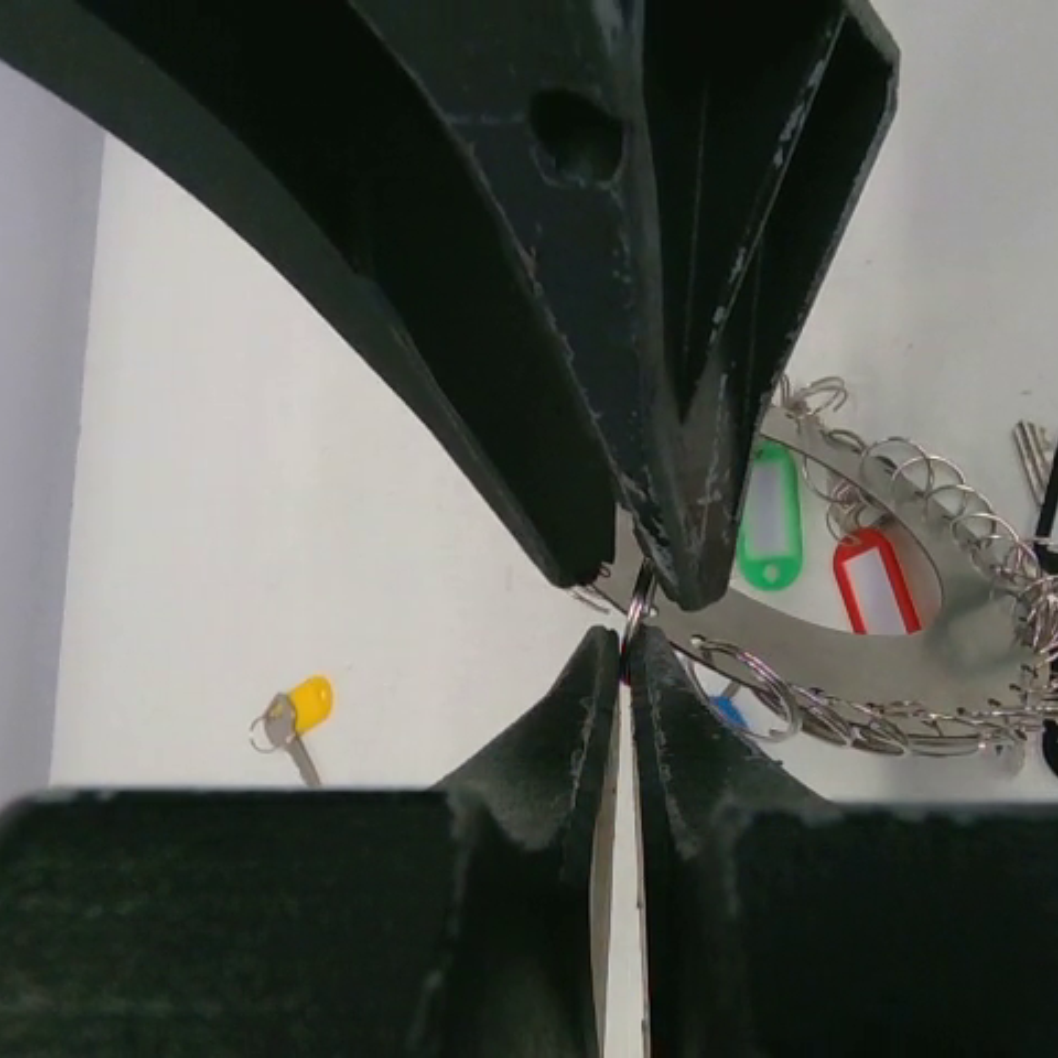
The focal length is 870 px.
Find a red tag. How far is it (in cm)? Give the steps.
Location: (873, 585)
Opposite edges: (855, 533), (889, 633)
Apparent span = √((889 − 855)² + (633 − 533)²) = 106 px
Real span ≈ 3.2 cm
Depth = focal length × real span ÷ apparent span = 870 × 3.2 ÷ 106 = 26.3 cm
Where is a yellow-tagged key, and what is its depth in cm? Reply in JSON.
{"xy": [309, 699], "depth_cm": 42.2}
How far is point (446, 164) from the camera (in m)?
0.103
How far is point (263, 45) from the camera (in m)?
0.080
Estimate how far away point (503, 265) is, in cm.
11.4
